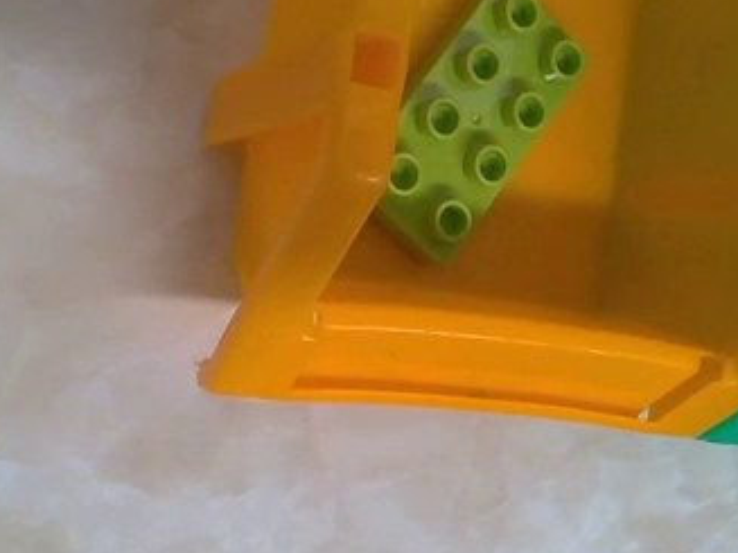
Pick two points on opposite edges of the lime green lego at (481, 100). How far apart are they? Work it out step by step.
True span ≈ 6.2 cm
Opposite edges: (392, 229), (544, 10)
Apparent span = √((544 - 392)² + (229 - 10)²) = 267 px
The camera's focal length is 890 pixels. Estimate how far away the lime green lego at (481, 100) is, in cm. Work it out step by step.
Distance from the camera = focal length × true span / apparent span = 890 × 6.2 / 267 = 20.7 cm
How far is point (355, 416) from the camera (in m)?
0.211
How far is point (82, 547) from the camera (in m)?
0.192
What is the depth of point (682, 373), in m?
0.188
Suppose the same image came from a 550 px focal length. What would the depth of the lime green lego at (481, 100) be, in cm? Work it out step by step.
Distance from the camera = focal length × true span / apparent span = 550 × 6.2 / 267 = 12.8 cm
